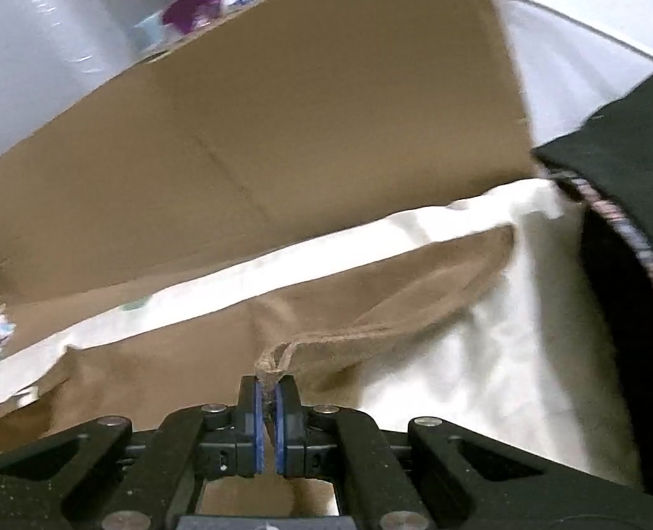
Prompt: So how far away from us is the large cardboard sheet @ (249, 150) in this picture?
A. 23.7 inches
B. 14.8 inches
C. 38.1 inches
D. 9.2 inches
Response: B

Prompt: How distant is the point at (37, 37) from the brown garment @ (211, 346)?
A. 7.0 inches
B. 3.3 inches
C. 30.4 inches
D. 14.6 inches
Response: D

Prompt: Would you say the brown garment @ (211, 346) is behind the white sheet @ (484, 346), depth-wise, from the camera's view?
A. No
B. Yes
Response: B

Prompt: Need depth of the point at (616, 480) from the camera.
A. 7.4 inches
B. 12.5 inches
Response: A

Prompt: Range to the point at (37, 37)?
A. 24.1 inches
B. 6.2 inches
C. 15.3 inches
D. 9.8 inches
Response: C

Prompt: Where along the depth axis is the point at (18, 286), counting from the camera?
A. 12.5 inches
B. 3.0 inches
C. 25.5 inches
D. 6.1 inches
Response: C

